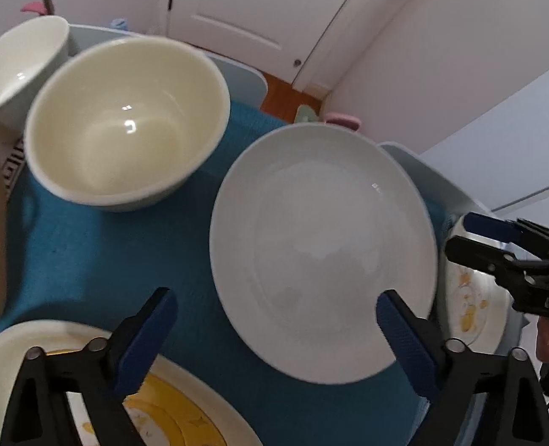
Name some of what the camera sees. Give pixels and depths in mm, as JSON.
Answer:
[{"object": "white plate", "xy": [321, 253], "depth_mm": 181}, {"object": "cream bowl", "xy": [124, 122], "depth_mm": 152}]

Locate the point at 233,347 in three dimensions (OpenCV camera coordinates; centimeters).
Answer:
(-2.5, 7.6, 14.4)

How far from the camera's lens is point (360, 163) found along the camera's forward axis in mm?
206

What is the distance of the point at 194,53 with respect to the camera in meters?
0.14

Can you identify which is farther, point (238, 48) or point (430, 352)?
point (238, 48)

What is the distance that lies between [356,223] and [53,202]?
0.22 meters

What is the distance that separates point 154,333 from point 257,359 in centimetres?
8.6

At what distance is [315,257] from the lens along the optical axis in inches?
7.05

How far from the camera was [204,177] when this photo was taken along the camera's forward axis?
0.17 m

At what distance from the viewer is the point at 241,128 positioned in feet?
0.61

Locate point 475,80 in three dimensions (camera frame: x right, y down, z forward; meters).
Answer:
(0.349, -0.250, 0.298)

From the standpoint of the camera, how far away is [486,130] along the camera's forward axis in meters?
0.30

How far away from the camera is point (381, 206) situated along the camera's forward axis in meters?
0.21

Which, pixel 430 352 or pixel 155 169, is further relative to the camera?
pixel 155 169

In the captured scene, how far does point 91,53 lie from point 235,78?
11.9 cm

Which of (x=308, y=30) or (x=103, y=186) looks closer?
(x=103, y=186)

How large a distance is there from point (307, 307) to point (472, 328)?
0.759 feet

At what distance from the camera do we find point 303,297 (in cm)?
16.7
